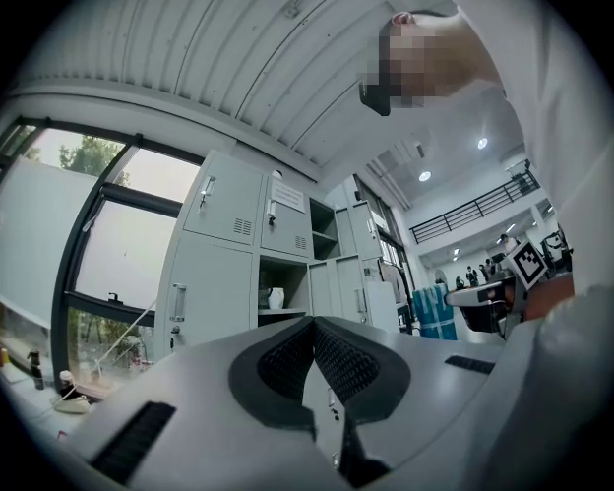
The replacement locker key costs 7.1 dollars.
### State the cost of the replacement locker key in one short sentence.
The replacement locker key costs 7.1 dollars.

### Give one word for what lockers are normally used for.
Storage

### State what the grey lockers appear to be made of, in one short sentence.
The lockers appear to be made of painted metal.

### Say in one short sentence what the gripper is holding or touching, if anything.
The gripper doesn't appear to be holding anything.

### distance camera the surface at x=199, y=237
Use cm. A rough figure will do. Number only.
44

### I need to know: is the spot at x=276, y=299 over 100 cm from the camera?
No

### At what distance from the camera does the surface at x=298, y=238 appear in cm? A rough figure will do. Number only.
74

